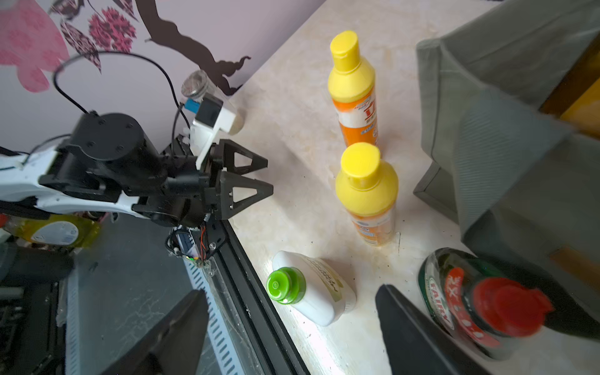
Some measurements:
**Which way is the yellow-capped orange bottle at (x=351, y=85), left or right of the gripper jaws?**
right

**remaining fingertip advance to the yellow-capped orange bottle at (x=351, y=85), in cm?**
18.9

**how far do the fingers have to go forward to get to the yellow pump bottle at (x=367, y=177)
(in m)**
0.077

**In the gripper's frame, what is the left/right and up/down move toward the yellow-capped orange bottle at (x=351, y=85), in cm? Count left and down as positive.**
-6.2, -7.2

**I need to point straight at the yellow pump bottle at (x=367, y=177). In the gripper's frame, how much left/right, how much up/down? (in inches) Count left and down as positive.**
-2.1, -0.8

